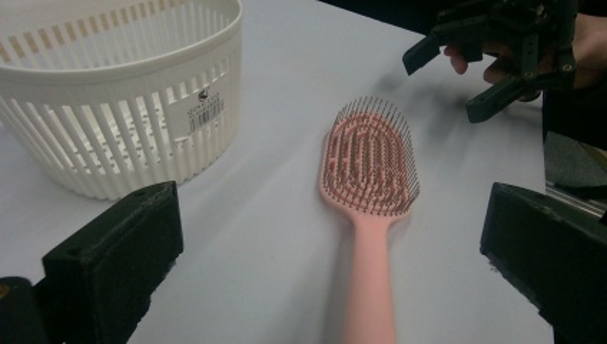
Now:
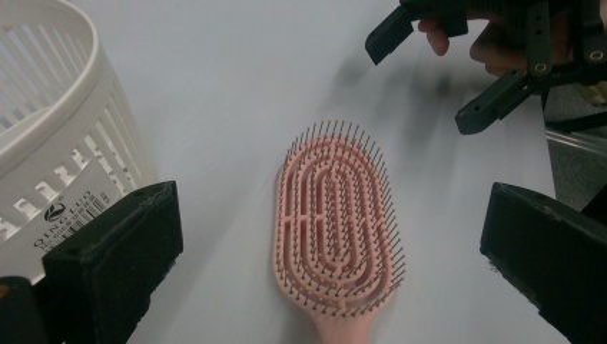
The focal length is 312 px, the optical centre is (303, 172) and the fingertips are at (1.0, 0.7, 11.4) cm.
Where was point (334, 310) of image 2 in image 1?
[364, 209]
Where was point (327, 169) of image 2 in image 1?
[364, 133]
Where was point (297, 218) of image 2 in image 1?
[340, 159]
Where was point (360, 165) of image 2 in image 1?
[390, 134]
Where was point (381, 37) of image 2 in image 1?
[415, 54]
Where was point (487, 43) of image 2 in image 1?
[497, 69]
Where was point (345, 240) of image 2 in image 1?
[375, 176]
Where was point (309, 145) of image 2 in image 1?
[353, 116]
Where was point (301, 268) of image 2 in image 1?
[341, 186]
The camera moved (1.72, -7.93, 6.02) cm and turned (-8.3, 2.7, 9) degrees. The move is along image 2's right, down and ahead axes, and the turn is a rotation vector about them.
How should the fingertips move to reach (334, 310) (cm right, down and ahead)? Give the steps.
Same point in image 1: (364, 209)
Lens distortion: small
With the camera's turn undone = (364, 209) rotated by (8.3, -2.7, -9) degrees = (350, 155)
Parallax in y = 155 − 310 = -155 px
Pixels from centre = 155 − 172 = -17 px
Depth = (focal length × move down − pixels from centre × move ahead) / parallax = (312 × (-7.93) − (-17) × 6.02) / (-155) = (-2474.16 − (-102.34)) / (-155) = -2371.82 / (-155) = 15.3 cm
Right of the camera = (x − centre x) × depth / focal length = (334 − 303) × 15.3 / 312 = 1.5 cm
Down from the camera = (y − centre y) × depth / focal length = (310 − 172) × 15.3 / 312 = 6.8 cm
Offset = (right, down, depth) − fingertips = (1.5, 6.8, 15.3) − (1.0, 0.7, 11.4) = (0.5, 6.1, 3.9) cm
Would the fingertips close on that exact spot? no
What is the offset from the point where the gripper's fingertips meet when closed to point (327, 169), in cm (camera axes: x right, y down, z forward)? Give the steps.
Same point in image 1: (364, 133)
Lens distortion: small
With the camera's turn undone = (364, 133) rotated by (8.3, -2.7, -9) degrees = (340, 78)
Parallax in y = 78 − 169 = -91 px
Pixels from centre = 78 − 172 = -94 px
Depth = (focal length × move down − pixels from centre × move ahead) / parallax = (312 × (-7.93) − (-94) × 6.02) / (-91) = (-2474.16 − (-565.88)) / (-91) = -1908.28 / (-91) = 21.0 cm
Right of the camera = (x − centre x) × depth / focal length = (327 − 303) × 21.0 / 312 = 1.6 cm
Down from the camera = (y − centre y) × depth / focal length = (169 − 172) × 21.0 / 312 = -0.2 cm
Offset = (right, down, depth) − fingertips = (1.6, -0.2, 21.0) − (1.0, 0.7, 11.4) = (0.6, -0.9, 9.6) cm
Would the fingertips close on that exact spot? no
